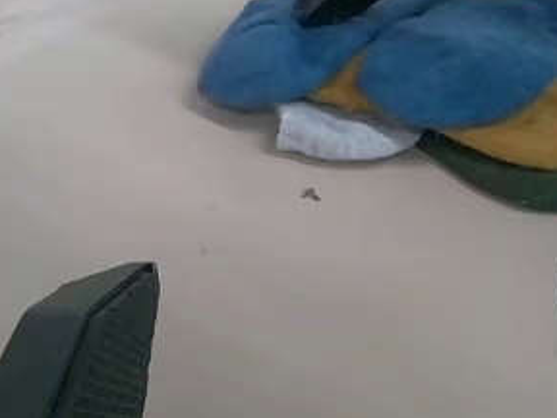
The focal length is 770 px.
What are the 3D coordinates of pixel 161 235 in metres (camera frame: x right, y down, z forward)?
(-0.041, 0.010, 0.267)

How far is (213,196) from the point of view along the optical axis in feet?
0.941

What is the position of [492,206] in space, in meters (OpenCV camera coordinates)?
(0.081, -0.001, 0.286)

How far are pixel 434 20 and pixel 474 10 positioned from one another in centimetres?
3.2

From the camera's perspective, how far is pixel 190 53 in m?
0.379

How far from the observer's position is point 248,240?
0.265 m

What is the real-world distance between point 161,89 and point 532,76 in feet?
0.541

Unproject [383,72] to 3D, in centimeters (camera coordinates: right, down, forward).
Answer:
(4.4, -5.6, 31.3)

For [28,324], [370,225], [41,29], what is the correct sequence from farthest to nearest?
[41,29], [370,225], [28,324]

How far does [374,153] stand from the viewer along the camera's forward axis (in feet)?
1.004

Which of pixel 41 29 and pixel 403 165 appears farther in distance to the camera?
pixel 41 29

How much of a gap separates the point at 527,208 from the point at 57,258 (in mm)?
172

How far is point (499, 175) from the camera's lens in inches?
11.73

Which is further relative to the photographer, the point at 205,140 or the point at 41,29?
the point at 41,29

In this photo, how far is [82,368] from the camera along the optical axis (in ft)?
0.238

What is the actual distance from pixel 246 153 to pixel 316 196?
0.040 m

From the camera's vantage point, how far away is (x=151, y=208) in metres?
0.279

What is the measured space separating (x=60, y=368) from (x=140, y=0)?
0.385 metres

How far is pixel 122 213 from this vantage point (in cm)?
27.7

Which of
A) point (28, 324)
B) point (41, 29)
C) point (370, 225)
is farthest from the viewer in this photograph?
point (41, 29)

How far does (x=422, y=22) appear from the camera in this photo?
1.144ft

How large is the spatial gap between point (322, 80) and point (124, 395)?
252mm

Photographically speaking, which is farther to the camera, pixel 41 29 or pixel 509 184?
pixel 41 29
